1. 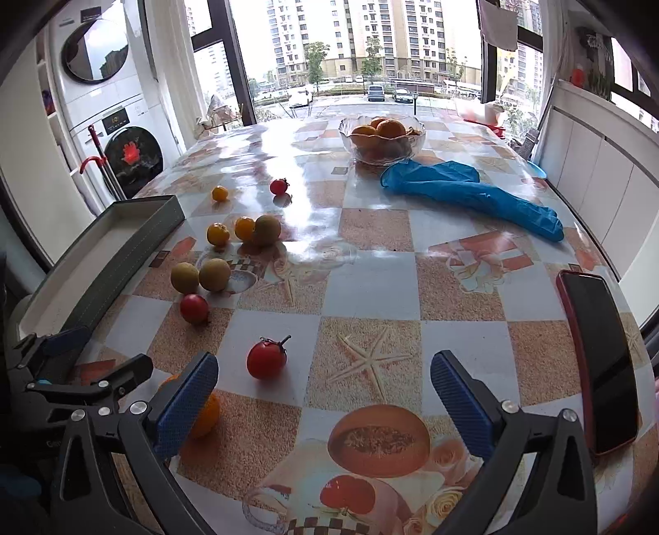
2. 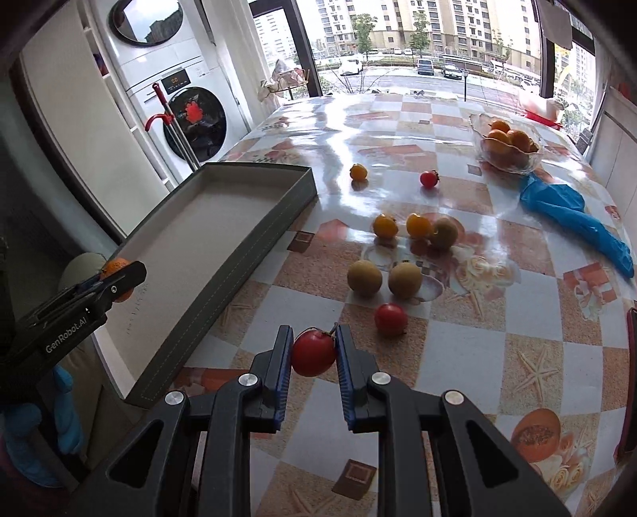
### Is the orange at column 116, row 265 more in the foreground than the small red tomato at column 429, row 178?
yes

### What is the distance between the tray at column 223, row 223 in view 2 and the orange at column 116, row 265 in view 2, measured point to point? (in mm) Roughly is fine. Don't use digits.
one hundred forty-nine millimetres

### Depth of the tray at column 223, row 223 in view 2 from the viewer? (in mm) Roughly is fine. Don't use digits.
two hundred eighty millimetres

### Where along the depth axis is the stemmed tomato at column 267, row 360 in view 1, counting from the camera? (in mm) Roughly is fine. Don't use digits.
one hundred twenty-nine millimetres

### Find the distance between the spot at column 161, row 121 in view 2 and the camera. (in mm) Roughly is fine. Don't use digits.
nine hundred twelve millimetres

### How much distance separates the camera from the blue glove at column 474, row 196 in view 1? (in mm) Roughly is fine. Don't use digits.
two hundred fourteen millimetres

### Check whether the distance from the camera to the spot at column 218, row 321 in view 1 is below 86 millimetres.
no

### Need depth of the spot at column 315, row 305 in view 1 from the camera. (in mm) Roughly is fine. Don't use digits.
one hundred seventy-four millimetres

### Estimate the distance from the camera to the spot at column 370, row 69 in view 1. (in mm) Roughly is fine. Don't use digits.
two thousand three hundred three millimetres

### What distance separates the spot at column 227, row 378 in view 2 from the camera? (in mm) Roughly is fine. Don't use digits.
one hundred sixty-seven millimetres

